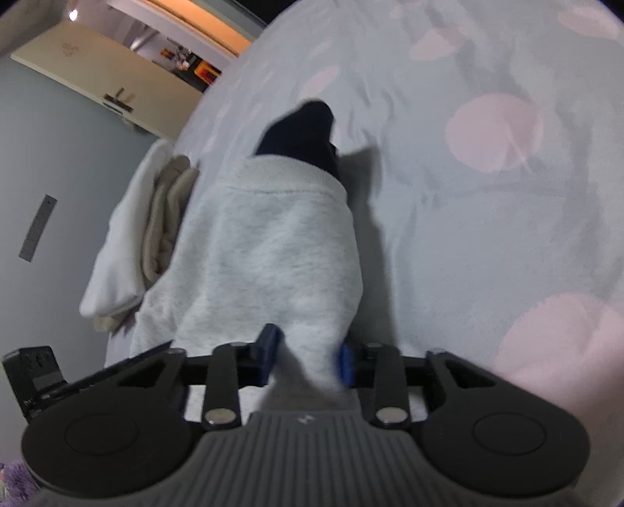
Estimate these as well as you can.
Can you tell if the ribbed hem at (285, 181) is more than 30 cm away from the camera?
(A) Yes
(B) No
B
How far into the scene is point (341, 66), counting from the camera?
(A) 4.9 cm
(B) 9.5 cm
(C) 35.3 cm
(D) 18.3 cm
C
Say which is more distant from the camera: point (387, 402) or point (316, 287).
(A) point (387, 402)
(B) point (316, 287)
B
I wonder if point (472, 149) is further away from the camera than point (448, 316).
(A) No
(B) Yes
B
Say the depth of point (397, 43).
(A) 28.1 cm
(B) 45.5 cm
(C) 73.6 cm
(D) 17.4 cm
A
